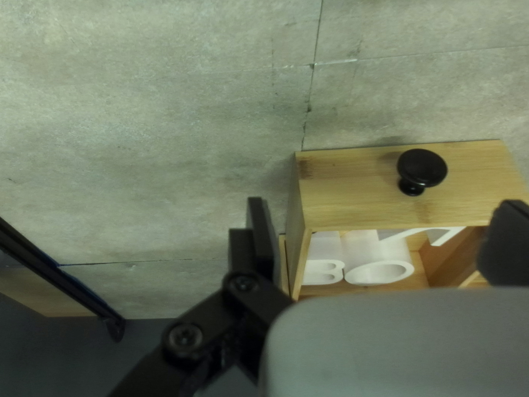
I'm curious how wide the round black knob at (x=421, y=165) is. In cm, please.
about 3.0 cm

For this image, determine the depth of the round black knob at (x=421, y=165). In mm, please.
about 257 mm

